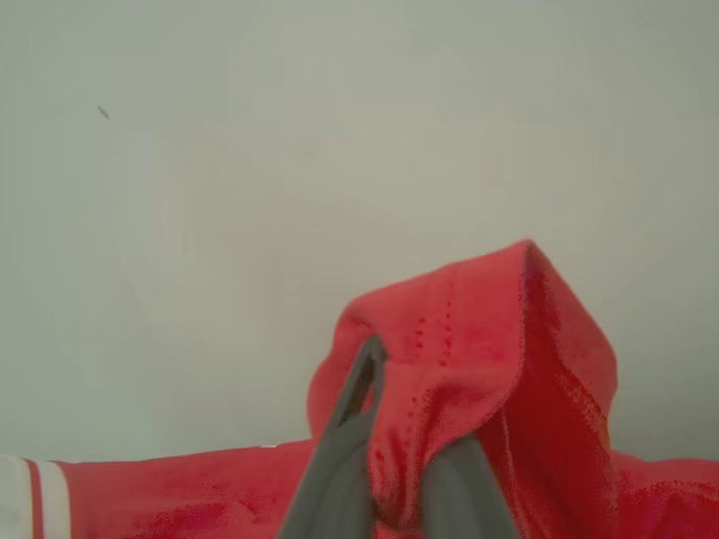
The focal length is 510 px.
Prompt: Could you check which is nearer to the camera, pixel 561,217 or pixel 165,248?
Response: When pixel 561,217 and pixel 165,248 are compared by distance to the camera, the closer is pixel 561,217.

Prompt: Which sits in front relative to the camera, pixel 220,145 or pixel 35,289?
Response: Measured from the camera, the closer of pixel 220,145 and pixel 35,289 is pixel 220,145.

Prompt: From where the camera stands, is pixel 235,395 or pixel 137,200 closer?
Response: When pixel 235,395 and pixel 137,200 are compared by distance to the camera, the closer is pixel 137,200.

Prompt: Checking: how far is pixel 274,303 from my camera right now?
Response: The estimated depth of pixel 274,303 from the camera is 35.2 centimeters.

